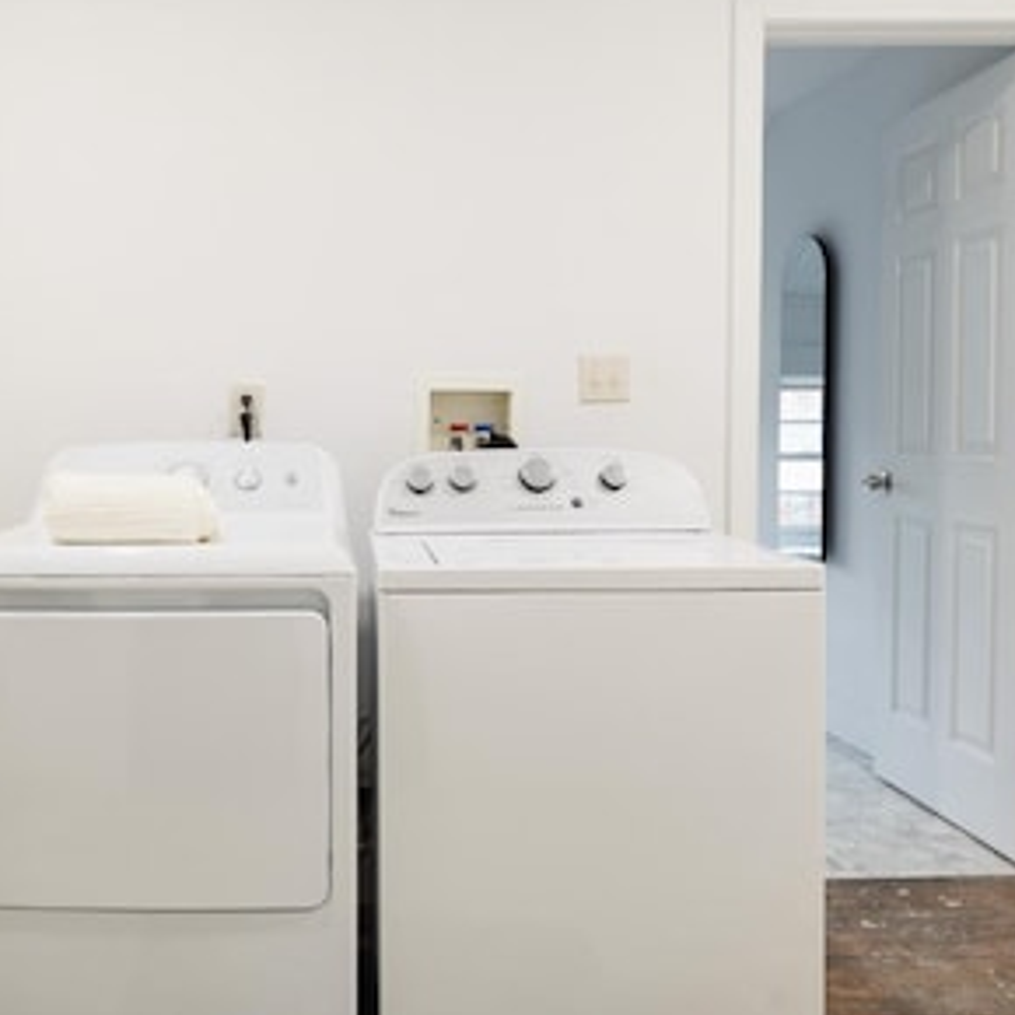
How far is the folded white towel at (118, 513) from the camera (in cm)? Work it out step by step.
Edge pixels: (39, 508), (216, 508)
Real size ≈ 26.7 cm
Size in the image = 216 − 39 = 177 px
Focal length ≈ 1370 px
Distance = focal length × real size / size in the image = 1370 × 26.7 / 177 = 206.7 cm
